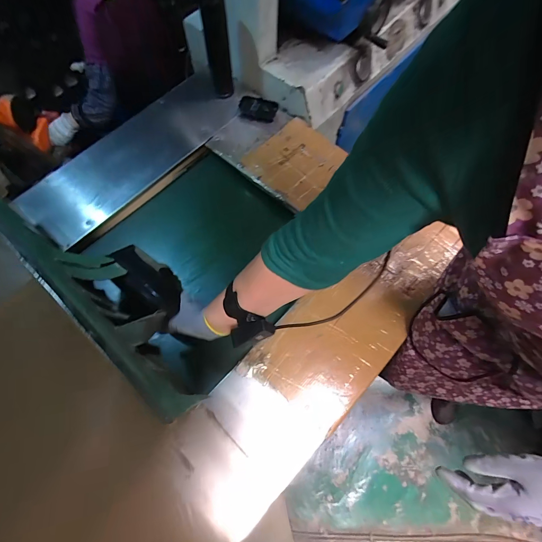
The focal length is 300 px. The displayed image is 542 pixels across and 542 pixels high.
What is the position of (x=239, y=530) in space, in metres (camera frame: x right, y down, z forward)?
(-0.054, 0.444, 0.475)

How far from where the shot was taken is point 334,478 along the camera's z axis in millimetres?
1169

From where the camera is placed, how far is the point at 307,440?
22.66 inches

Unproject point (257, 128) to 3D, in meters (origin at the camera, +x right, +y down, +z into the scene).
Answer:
(-0.044, -0.416, 0.928)

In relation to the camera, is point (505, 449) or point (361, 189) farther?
point (505, 449)

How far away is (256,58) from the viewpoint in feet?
3.341

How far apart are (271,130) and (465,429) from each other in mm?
1412

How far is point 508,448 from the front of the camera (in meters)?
1.240

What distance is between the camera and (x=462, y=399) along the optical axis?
713 mm

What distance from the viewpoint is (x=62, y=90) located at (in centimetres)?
215.1

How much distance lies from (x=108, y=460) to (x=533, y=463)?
0.590 meters

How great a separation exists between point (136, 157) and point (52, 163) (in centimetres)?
98.7

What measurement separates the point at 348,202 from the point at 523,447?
1.569 m

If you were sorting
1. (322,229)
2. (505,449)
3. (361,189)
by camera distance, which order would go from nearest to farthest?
(361,189) < (322,229) < (505,449)

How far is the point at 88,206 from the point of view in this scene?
2.759 feet

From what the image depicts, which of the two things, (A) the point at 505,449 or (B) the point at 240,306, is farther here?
(A) the point at 505,449

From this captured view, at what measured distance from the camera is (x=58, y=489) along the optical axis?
1.317 ft

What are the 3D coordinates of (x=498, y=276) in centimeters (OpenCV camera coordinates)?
(19.5, 0.7, 26.6)

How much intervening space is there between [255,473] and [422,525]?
1045 mm

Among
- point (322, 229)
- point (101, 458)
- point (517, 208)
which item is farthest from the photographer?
point (101, 458)

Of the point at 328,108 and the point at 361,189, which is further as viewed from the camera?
the point at 328,108

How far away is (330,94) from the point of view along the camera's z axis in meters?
0.955

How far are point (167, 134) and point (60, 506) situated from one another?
935 millimetres
